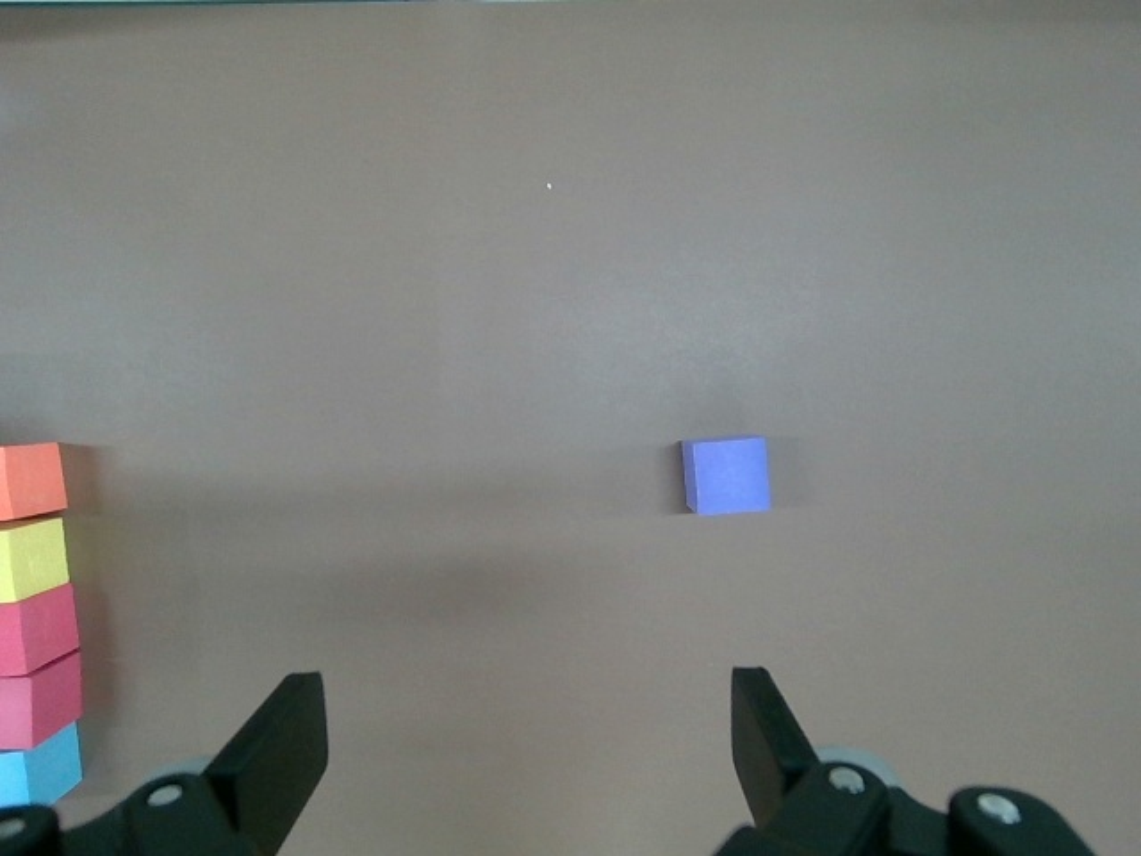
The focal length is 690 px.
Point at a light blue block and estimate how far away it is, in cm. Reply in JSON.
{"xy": [726, 468], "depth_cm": 56.4}
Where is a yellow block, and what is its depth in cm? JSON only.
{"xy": [32, 551], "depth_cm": 58.0}
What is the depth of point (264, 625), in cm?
62.3
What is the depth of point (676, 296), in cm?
61.3
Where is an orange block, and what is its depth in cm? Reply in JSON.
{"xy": [32, 491], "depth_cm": 57.9}
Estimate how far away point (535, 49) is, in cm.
60.2
